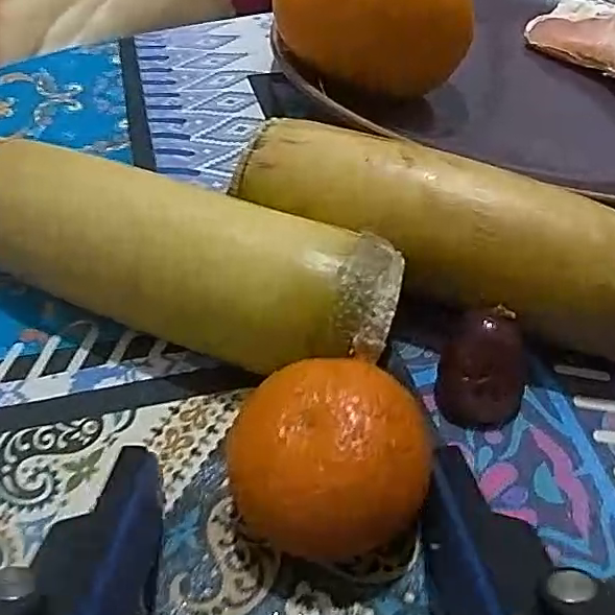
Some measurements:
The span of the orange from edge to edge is 1.4 inches.
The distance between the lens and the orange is 3.9 inches.
